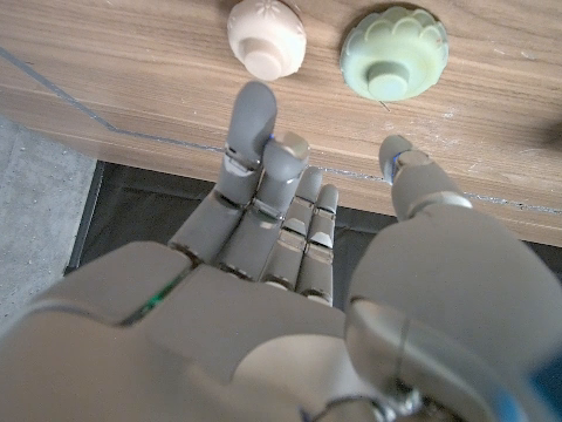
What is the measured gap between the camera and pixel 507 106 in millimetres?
193

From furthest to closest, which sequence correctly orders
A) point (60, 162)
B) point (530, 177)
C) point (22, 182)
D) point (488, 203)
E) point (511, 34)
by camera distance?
point (60, 162) > point (22, 182) > point (488, 203) > point (530, 177) > point (511, 34)

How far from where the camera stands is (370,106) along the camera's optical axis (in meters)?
0.232

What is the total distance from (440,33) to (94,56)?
0.283 m

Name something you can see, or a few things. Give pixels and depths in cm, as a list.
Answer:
- green disk (395,53): 14.7 cm

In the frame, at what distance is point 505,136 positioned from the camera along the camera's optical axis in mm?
230

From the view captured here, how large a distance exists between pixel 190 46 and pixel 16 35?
0.164 meters

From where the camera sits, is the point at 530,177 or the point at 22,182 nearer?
the point at 530,177

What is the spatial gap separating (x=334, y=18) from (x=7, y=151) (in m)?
0.640

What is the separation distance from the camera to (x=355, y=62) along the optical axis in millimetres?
161

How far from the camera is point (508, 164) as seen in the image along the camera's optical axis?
27.7cm

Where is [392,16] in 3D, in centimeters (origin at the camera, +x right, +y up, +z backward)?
(6.0, 9.5, -13.9)

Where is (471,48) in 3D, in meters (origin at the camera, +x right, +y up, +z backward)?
(0.117, 0.091, -0.154)

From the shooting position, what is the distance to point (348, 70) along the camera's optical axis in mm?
169

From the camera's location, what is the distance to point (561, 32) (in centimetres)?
13.2

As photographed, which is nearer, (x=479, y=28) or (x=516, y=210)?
(x=479, y=28)

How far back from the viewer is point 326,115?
26.2 cm

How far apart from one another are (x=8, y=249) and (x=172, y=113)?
19.21 inches
